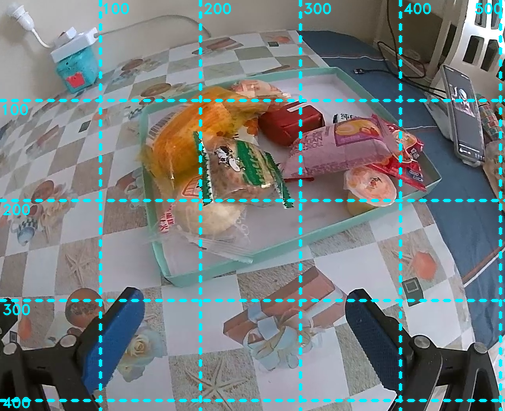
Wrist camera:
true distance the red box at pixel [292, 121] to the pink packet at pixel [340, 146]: 8 cm
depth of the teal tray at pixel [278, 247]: 18 cm
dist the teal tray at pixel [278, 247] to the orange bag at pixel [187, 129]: 11 cm
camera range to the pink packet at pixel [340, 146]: 18 cm
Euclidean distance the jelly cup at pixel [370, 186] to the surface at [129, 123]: 32 cm
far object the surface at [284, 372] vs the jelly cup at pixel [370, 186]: The jelly cup at pixel [370, 186]
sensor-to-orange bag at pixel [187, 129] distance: 18 cm
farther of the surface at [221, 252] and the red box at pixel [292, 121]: The red box at pixel [292, 121]
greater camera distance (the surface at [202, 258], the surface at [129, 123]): The surface at [129, 123]
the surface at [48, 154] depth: 29 cm
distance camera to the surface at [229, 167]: 17 cm
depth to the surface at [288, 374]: 14 cm
